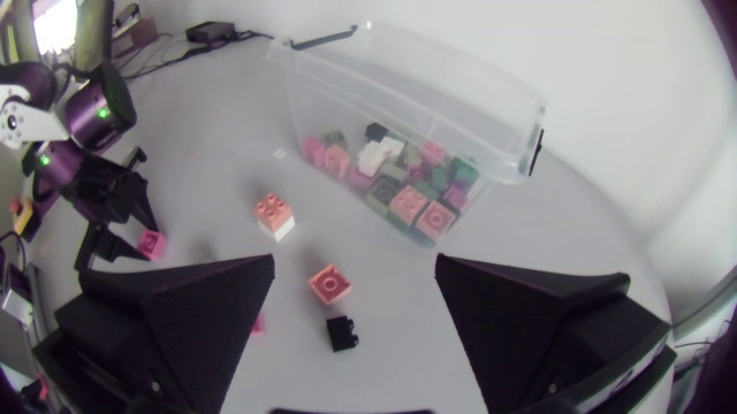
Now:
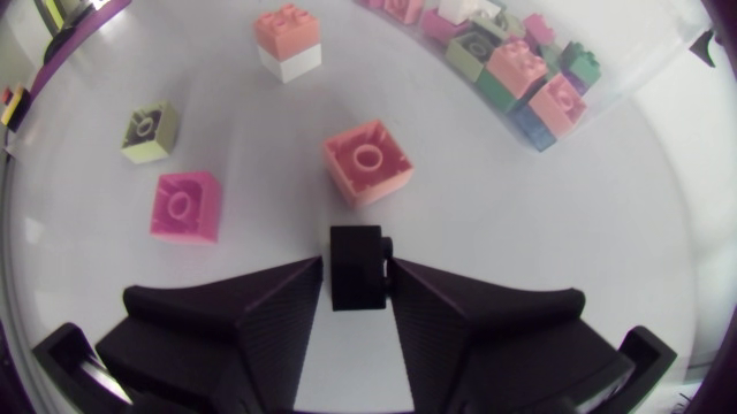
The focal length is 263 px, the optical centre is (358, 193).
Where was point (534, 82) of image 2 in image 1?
[416, 214]
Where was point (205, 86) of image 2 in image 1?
[227, 245]
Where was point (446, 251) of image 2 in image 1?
[378, 318]
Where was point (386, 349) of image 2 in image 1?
[358, 368]
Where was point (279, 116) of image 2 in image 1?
[280, 264]
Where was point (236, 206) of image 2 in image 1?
[270, 315]
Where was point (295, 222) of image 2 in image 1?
[302, 318]
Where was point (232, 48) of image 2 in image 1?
[235, 214]
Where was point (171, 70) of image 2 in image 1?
[195, 230]
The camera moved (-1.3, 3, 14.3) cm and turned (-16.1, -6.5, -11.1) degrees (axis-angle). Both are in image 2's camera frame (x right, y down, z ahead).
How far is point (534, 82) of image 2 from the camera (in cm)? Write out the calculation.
In image 1: (416, 214)
Lens distortion: too large to triangulate
Depth ≈ 12.3 cm
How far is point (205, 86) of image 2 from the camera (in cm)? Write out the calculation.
In image 1: (227, 245)
Lens distortion: too large to triangulate
Depth ≈ 15.5 cm
